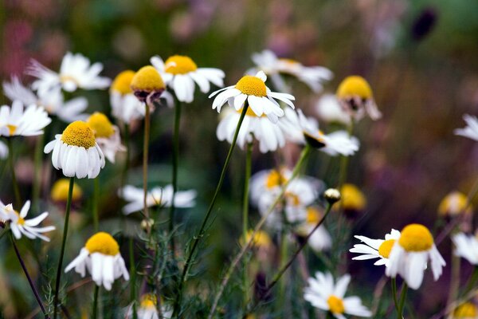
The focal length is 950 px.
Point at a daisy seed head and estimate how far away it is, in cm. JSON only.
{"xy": [416, 238], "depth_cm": 31.7}
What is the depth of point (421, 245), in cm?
31.7
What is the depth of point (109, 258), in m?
0.359
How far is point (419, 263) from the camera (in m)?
0.313
